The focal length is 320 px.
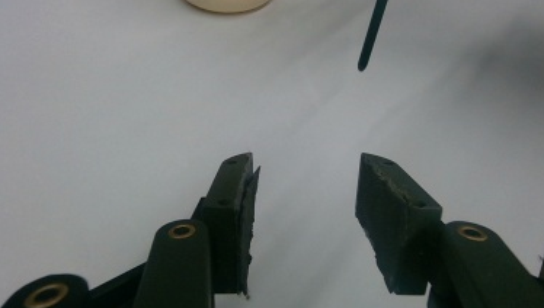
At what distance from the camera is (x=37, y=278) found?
6.47 inches

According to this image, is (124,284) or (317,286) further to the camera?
(317,286)

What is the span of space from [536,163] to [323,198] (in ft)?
0.530

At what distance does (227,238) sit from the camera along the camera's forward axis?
0.251 ft

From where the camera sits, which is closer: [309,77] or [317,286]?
[317,286]

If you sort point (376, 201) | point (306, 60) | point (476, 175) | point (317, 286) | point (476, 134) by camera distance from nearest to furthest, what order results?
point (376, 201), point (317, 286), point (476, 175), point (476, 134), point (306, 60)

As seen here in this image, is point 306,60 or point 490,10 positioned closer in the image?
point 306,60

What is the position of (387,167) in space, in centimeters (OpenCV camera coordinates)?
(3.5, 0.4, 9.3)

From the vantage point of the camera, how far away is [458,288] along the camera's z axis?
6.0cm

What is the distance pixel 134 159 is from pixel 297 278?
0.127 meters

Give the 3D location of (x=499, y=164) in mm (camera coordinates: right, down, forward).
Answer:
(163, 8, 220)

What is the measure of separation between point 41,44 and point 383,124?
0.280 m

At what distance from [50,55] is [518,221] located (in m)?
0.360

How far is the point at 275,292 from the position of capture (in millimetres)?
166

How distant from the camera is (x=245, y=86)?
0.248 m

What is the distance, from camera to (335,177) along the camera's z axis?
207mm

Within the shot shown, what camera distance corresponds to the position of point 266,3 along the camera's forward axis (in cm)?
31.2

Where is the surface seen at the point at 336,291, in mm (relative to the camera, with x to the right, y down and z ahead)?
(35, 74, 167)

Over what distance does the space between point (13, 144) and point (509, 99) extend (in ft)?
1.219

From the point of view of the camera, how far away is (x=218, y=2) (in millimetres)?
277

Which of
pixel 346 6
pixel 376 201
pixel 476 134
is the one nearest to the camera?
pixel 376 201

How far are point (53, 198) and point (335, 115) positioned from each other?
192 millimetres

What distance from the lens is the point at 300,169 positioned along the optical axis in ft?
0.686
